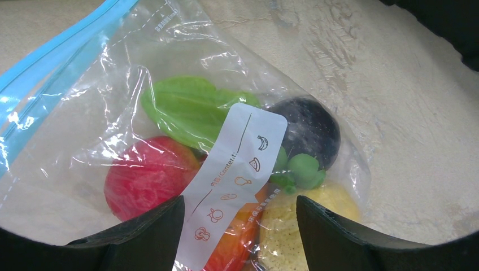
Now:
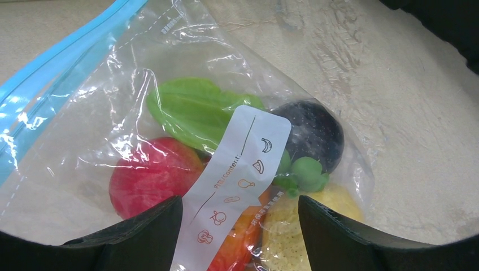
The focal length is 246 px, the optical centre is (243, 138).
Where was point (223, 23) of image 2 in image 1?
[218, 21]
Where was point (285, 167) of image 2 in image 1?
[282, 165]
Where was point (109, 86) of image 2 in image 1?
[103, 85]
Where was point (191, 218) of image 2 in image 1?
[187, 217]
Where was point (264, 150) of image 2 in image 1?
[260, 148]
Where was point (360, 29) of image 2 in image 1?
[356, 25]
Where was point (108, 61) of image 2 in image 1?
[102, 59]
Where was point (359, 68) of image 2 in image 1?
[355, 65]
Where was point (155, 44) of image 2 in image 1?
[149, 42]
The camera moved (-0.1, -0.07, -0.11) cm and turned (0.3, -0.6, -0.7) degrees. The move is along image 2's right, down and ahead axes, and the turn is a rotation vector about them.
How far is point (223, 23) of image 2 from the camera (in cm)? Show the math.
Match in image 1: (218, 21)
Lens distortion: small
With the camera's turn undone = (218, 21) rotated by (-0.3, 0.6, 0.7) degrees = (222, 22)
Shift in x = 222 − 223 = -1 px, too small to triangulate
Estimated depth ≈ 23.5 cm
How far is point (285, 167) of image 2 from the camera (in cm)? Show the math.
Match in image 1: (282, 165)
Lens distortion: small
With the camera's turn undone = (282, 165) rotated by (-0.3, 0.6, 0.7) degrees = (284, 167)
Shift in x = 284 − 285 = -1 px, too small to triangulate
Estimated depth ≈ 15.9 cm
